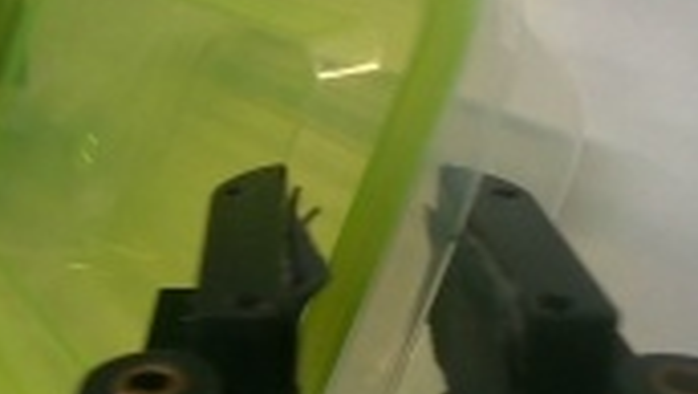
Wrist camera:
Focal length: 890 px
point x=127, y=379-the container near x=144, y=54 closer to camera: point x=127, y=379
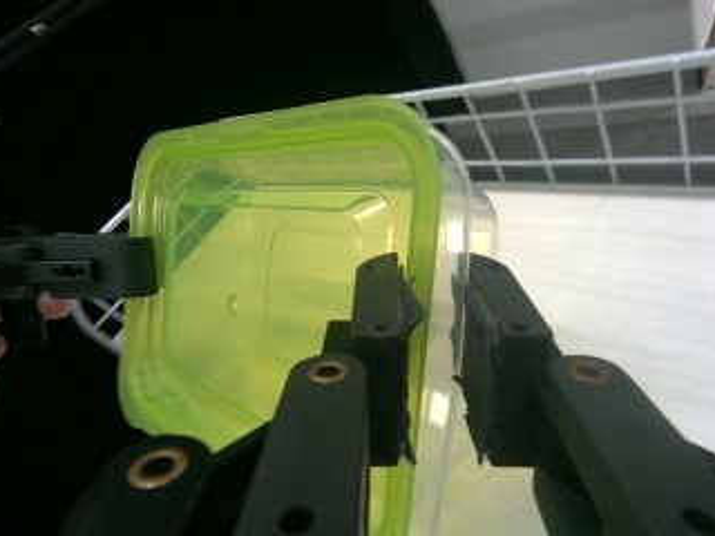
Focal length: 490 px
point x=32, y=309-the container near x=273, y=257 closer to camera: container near x=273, y=257
